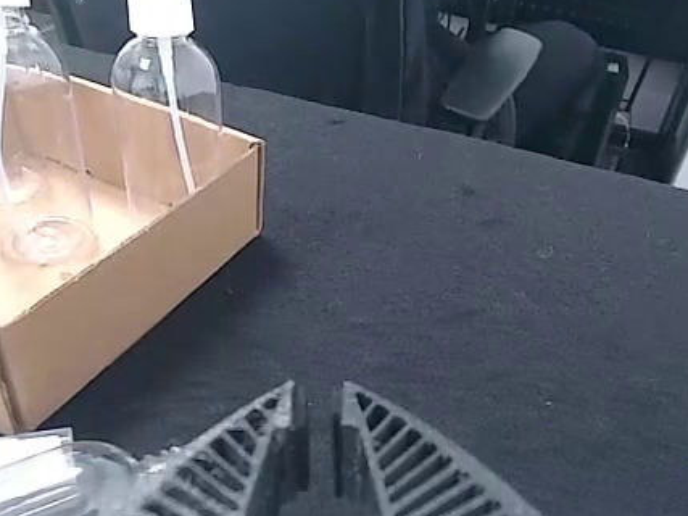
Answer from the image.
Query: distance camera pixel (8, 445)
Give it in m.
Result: Approximately 0.229 metres.
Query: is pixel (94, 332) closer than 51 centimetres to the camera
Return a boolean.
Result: True
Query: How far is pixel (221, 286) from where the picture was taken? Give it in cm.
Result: Approximately 30.7 centimetres.
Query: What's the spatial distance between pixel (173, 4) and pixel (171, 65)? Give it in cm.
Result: Approximately 2.1 centimetres.
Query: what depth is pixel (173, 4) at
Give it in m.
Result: Approximately 0.256 metres.
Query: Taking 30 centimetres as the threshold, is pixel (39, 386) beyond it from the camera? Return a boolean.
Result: False
